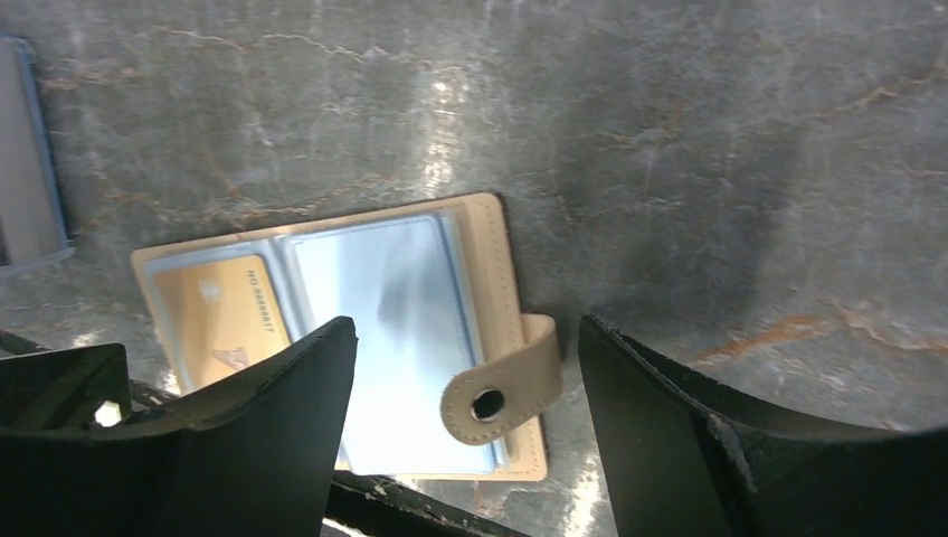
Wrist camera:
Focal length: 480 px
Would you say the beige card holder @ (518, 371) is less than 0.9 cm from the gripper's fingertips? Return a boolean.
false
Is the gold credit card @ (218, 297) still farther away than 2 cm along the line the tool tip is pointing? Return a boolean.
true
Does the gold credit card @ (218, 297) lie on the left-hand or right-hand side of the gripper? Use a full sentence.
In this image, the gold credit card @ (218, 297) sits on the gripper's left.
